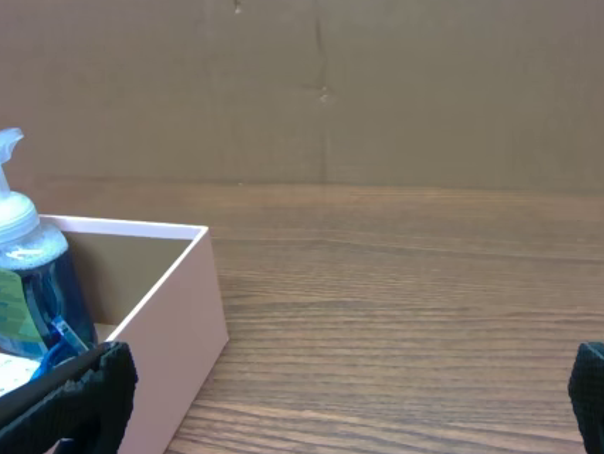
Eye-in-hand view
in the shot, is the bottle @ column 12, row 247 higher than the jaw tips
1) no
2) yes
2)
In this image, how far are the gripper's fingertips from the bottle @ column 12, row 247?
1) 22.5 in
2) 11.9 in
2)
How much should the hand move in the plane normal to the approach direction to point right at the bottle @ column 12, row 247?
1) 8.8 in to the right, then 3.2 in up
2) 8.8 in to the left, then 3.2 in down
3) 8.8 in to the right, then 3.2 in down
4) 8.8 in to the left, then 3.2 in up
2)
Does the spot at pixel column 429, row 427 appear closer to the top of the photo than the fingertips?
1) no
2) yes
1)
